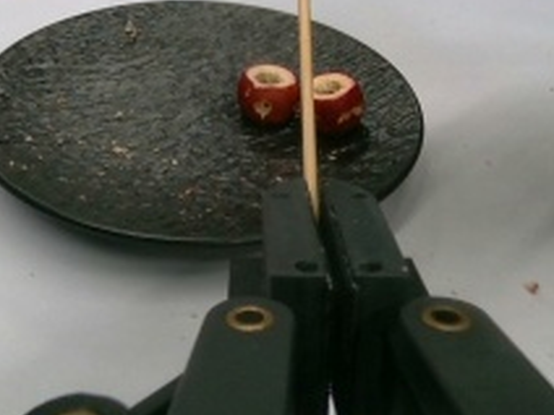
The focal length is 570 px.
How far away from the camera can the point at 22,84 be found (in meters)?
0.262

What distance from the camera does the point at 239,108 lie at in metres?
0.282

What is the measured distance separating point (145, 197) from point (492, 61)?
0.263 metres

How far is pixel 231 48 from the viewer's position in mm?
325

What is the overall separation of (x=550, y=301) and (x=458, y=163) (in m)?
0.087

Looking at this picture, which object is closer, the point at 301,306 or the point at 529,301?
the point at 301,306

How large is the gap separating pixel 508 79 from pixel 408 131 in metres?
0.133

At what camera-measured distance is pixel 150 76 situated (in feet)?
0.972

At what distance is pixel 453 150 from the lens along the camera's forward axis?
292 mm

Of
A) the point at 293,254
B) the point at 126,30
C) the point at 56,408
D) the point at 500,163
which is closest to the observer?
the point at 56,408

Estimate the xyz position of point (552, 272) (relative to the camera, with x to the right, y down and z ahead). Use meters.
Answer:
(0.111, 0.026, 0.232)

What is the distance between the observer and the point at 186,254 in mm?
217

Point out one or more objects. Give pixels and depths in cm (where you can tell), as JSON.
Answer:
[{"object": "skewer", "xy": [304, 40]}, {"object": "plate", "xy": [97, 144], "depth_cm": 24.6}]

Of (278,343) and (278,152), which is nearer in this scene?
(278,343)

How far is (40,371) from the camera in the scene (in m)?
0.176

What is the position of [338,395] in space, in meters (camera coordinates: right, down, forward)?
(0.009, 0.027, 0.084)

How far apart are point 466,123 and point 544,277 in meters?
0.111

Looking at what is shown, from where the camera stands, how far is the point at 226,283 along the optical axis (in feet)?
0.687
